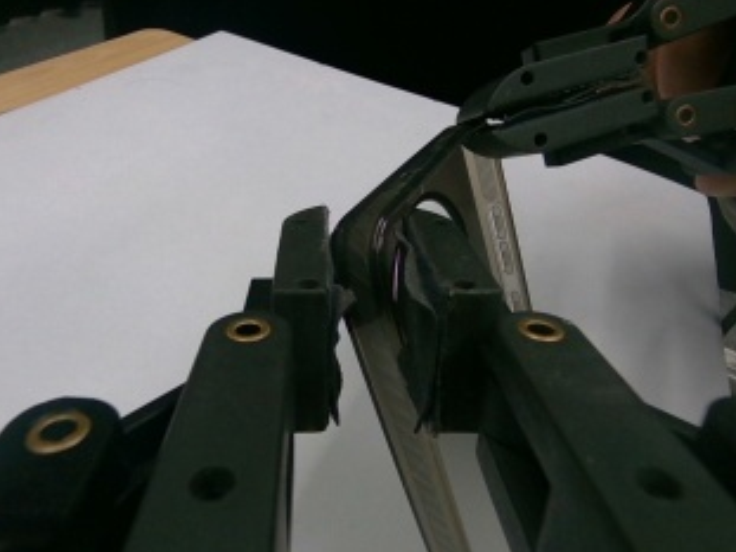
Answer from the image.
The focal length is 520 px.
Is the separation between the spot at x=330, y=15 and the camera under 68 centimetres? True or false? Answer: False.
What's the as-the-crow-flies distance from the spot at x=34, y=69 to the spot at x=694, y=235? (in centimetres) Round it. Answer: ~58 centimetres.
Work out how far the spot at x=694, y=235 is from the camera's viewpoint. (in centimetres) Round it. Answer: ~40 centimetres.
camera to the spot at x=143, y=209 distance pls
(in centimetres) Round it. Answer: ~31 centimetres.
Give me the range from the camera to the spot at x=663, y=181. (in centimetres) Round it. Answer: ~46 centimetres.
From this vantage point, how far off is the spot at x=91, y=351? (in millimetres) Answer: ~230 millimetres.
